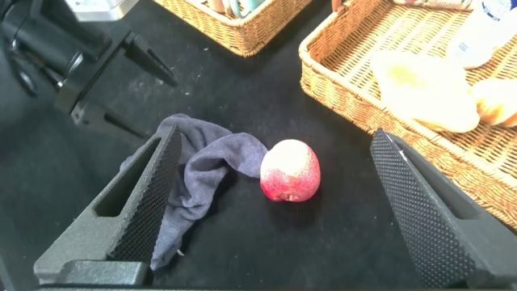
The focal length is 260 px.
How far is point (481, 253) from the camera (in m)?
0.06
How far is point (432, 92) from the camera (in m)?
0.28
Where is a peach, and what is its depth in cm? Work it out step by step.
Position in the image: (292, 169)
Edges: (290, 139), (290, 200)
Size in the image = 200 - 139 = 61 px
Physical size ~ 6.8 cm
Depth = focal length * physical size / size in the image = 260 * 6.8 / 61 = 29.0 cm
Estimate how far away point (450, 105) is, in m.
0.27
